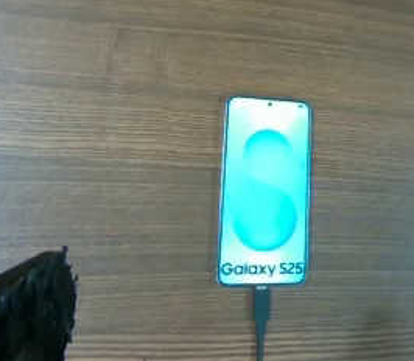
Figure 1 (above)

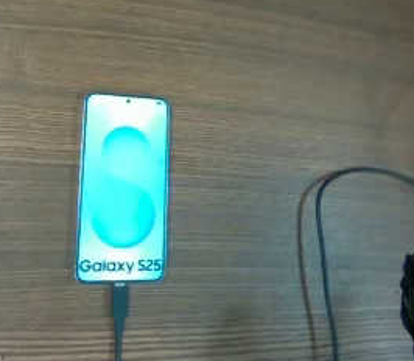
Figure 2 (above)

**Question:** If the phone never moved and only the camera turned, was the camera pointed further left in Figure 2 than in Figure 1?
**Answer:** no

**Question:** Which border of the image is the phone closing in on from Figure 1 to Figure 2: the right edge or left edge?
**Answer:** left edge

